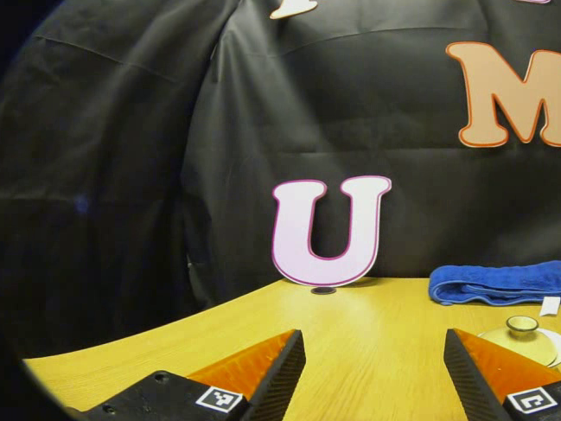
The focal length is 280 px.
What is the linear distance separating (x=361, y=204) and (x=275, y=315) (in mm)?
375

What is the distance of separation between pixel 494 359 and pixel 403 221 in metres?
0.601

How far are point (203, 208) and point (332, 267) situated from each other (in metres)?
0.395

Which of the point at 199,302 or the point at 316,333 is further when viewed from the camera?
the point at 199,302

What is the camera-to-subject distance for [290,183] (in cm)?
77.7

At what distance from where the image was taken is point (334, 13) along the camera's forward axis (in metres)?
0.676

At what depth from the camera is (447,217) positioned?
575 millimetres

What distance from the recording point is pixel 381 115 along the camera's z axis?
0.633 m

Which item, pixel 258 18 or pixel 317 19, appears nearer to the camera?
pixel 317 19

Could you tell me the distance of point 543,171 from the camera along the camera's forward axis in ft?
1.395

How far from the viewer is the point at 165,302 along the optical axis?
0.694 meters

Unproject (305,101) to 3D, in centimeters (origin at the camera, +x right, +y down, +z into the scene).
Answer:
(5.3, -35.4, 74.5)

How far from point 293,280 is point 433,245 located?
369 millimetres

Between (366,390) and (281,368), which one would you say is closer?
(281,368)

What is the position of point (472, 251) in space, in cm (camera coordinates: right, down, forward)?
(46.1, 12.1, 55.0)

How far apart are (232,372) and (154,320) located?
0.688 meters

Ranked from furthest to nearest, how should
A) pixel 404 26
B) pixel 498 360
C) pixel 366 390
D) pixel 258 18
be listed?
pixel 258 18, pixel 404 26, pixel 366 390, pixel 498 360

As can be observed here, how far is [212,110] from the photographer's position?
0.770 metres

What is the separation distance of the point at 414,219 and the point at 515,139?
1.137 feet

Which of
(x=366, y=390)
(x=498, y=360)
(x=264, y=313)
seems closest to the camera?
(x=498, y=360)

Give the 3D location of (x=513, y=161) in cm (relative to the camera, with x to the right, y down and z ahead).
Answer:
(52.9, -13.8, 46.4)

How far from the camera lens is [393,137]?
625 millimetres

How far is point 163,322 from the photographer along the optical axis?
67.1 centimetres
